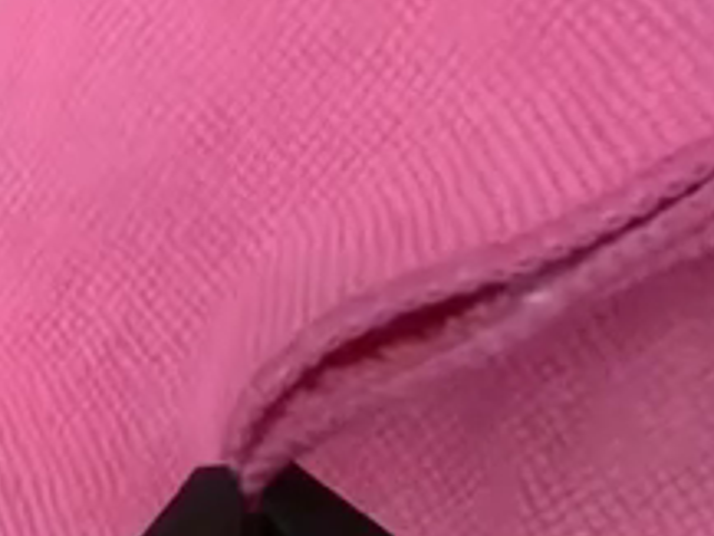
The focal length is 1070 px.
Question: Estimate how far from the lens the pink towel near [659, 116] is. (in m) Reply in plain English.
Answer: It's about 0.105 metres away.

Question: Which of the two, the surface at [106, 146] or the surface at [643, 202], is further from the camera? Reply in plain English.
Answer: The surface at [106, 146] is more distant.

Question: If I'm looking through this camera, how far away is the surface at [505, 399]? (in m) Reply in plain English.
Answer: Depth: 0.117 metres.

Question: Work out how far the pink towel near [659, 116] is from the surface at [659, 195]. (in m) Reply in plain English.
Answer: ~0.007 metres

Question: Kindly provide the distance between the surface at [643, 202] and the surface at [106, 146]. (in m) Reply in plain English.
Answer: About 0.063 metres, straight-line.

